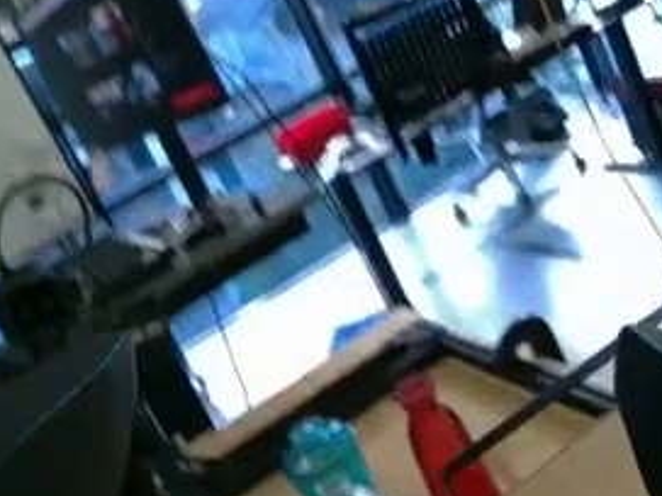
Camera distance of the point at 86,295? 67.3 centimeters, roughly.
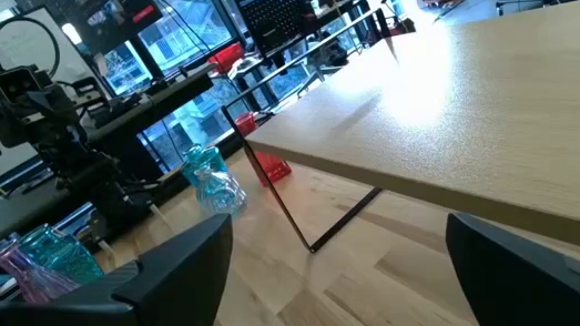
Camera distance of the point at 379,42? 38.1 centimeters, roughly.
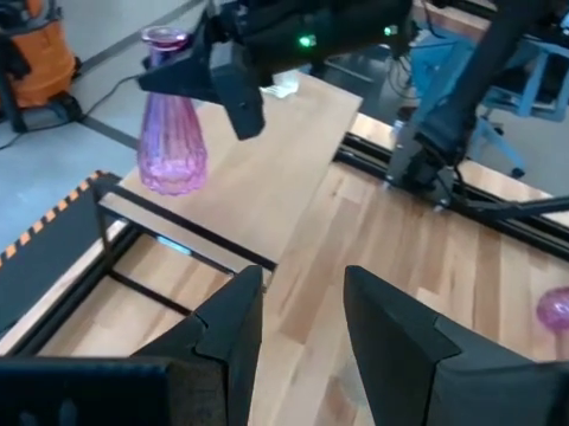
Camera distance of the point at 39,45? 163.0 centimeters, roughly.
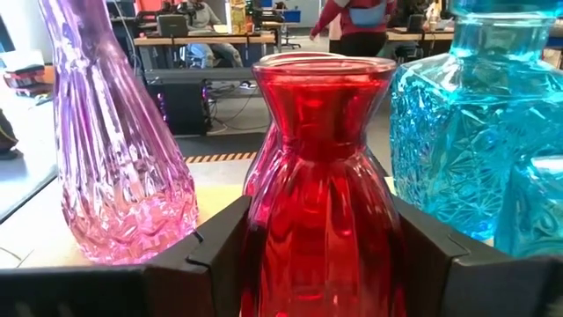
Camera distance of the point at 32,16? 379.2 centimeters, roughly.
